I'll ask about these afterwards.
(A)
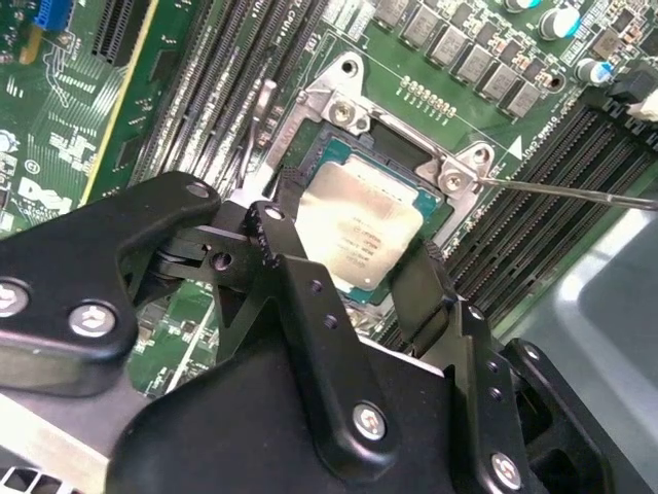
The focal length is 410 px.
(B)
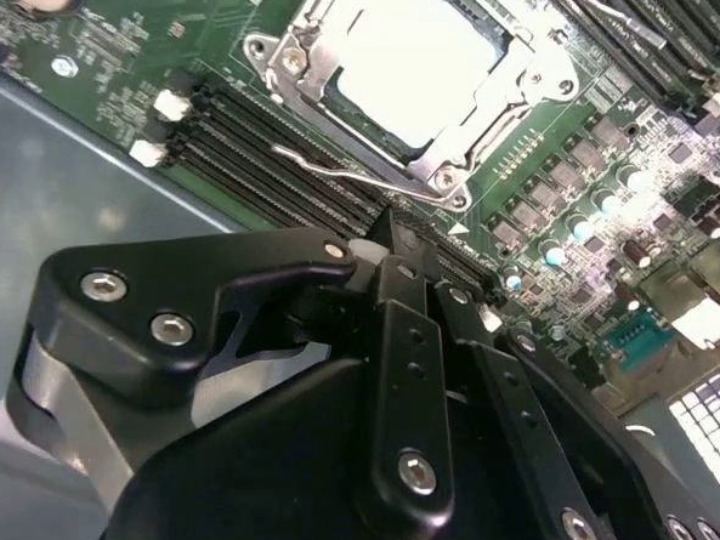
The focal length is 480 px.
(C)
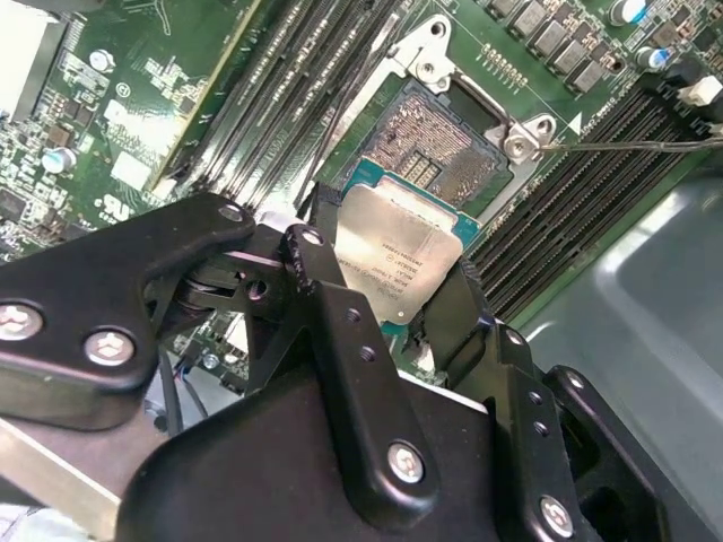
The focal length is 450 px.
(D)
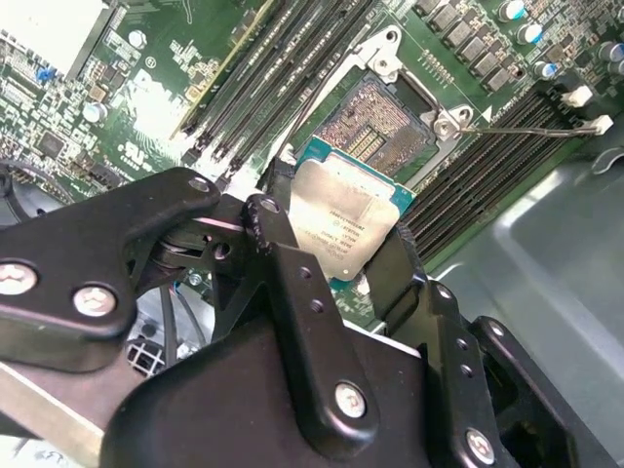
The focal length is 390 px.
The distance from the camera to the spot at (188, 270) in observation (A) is 4.0 in.
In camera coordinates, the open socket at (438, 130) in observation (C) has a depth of 6.9 in.
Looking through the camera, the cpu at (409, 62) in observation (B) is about 6.3 in away.
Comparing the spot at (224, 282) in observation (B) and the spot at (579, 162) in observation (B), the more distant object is the spot at (579, 162) in observation (B).
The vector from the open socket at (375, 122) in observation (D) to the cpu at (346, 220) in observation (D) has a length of 3.2 in.
